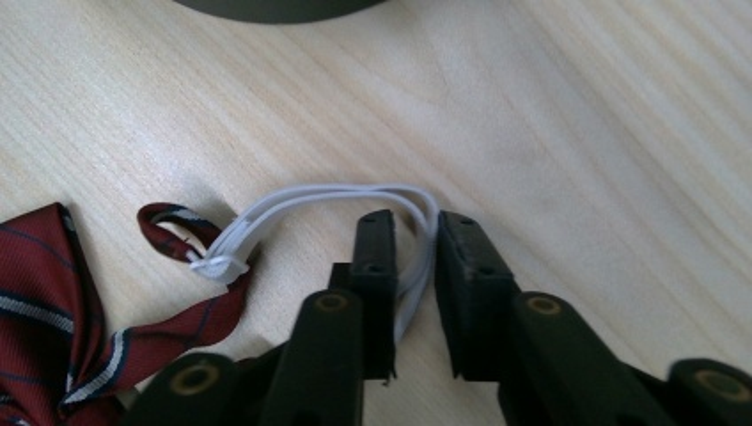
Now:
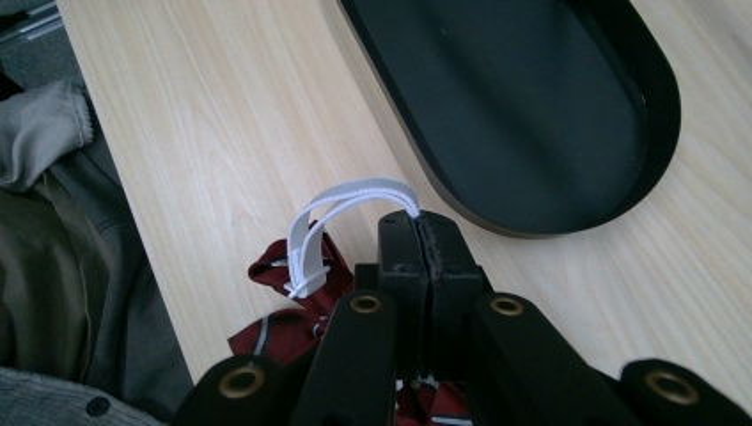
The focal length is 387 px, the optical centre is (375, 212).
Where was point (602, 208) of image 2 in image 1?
out of view
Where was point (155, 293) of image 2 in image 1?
out of view
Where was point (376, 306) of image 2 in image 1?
on the gripper
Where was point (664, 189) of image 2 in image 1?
out of view
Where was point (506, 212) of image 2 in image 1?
out of view
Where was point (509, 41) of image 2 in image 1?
out of view
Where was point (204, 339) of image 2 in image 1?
out of view
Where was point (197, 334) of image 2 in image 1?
out of view
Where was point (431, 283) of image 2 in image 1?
on the gripper
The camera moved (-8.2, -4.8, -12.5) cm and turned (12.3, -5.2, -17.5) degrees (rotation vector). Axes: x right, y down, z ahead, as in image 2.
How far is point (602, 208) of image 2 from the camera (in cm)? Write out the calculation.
Match in image 1: out of view, so can't triangulate
Depth by eye ≈ 24.1 cm
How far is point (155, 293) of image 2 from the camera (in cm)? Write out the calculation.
Match in image 1: out of view, so can't triangulate
Depth by eye ≈ 36.3 cm
